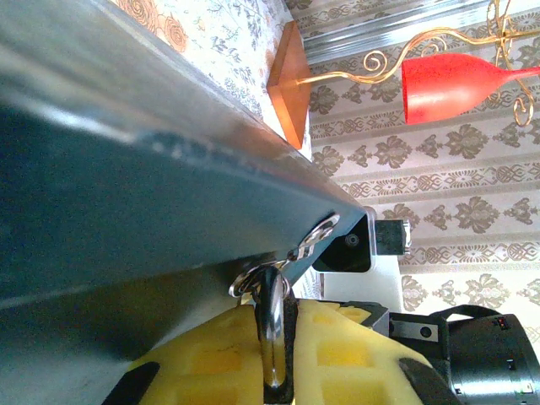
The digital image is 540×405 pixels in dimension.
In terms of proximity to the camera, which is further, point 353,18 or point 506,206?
point 353,18

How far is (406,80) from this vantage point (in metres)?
0.40

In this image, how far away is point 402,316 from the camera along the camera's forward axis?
19.6 centimetres

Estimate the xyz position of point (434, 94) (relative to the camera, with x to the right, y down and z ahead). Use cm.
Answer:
(19.4, -13.0, 39.3)

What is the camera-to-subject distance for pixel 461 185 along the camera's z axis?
0.61m

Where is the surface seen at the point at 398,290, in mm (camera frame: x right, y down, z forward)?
(80, 55, 207)

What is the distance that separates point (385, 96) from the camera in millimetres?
687

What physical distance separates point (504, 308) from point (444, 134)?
1.084ft

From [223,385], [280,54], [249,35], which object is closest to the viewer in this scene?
[223,385]

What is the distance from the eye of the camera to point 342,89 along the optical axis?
722 millimetres

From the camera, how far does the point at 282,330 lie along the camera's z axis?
71mm

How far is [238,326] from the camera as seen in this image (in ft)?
0.26

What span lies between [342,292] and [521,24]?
69.2 cm

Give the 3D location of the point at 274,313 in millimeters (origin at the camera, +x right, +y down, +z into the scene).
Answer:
(0, 24, 71)

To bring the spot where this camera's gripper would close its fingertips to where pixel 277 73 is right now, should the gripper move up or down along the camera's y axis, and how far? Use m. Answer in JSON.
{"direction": "up", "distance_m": 0.222}

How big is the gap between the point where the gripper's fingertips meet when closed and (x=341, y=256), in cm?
12.3

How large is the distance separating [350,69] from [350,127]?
13.4 centimetres

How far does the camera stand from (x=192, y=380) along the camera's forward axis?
59 millimetres

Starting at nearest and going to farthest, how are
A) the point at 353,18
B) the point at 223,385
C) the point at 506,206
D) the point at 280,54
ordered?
the point at 223,385
the point at 280,54
the point at 506,206
the point at 353,18

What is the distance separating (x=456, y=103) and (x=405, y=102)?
0.06m

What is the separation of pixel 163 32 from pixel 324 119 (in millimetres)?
521

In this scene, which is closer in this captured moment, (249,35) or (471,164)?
(249,35)

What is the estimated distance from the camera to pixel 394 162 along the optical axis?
66.4cm

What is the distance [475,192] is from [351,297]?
0.51 m

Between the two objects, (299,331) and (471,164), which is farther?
(471,164)

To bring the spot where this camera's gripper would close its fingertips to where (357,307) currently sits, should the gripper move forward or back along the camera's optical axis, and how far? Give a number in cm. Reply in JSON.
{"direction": "forward", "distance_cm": 8.8}

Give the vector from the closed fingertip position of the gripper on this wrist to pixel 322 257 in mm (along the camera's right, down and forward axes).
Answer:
(31, 1, 121)
